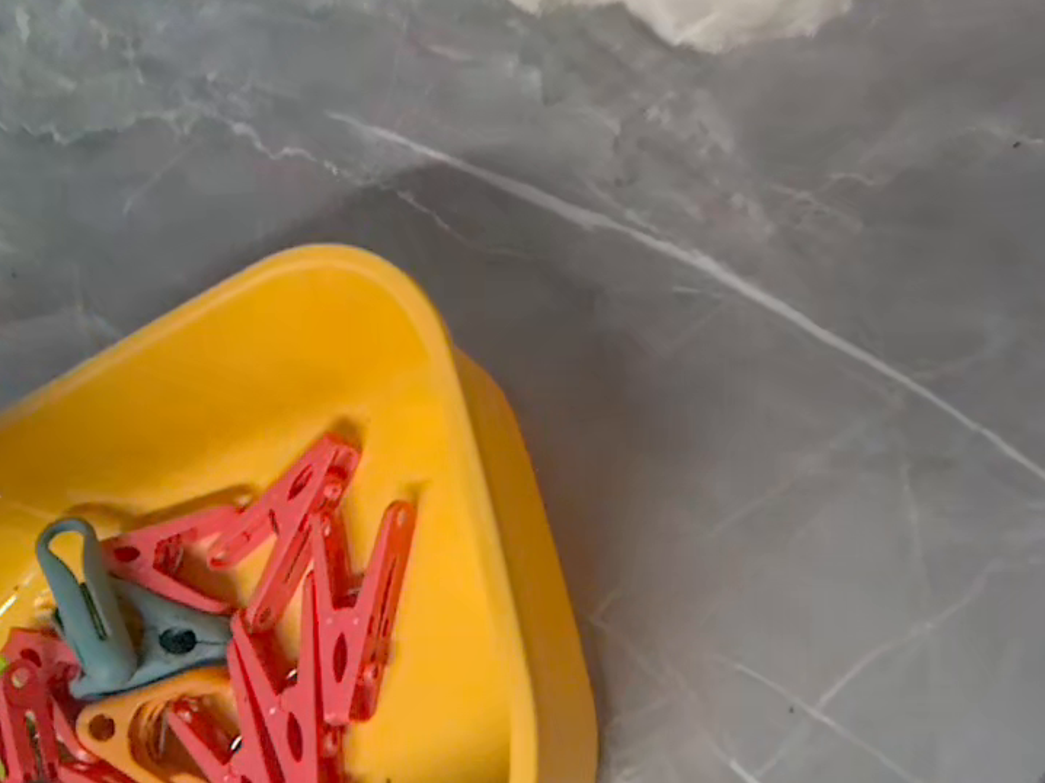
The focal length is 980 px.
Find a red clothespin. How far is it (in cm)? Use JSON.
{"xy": [316, 478], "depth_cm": 29.5}
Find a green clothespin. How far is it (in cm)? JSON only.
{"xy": [131, 636], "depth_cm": 29.6}
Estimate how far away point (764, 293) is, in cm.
26.9
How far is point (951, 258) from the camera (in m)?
0.250
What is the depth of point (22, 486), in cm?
31.1
